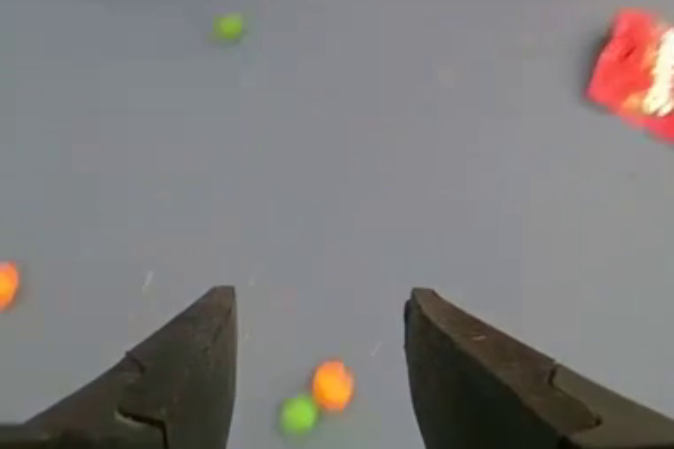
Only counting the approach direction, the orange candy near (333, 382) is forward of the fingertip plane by 9 centimetres.
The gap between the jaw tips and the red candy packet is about 33 centimetres.
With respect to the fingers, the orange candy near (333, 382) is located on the right.
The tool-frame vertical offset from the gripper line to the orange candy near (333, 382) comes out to 9 centimetres down.
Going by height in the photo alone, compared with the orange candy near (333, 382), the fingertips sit higher.
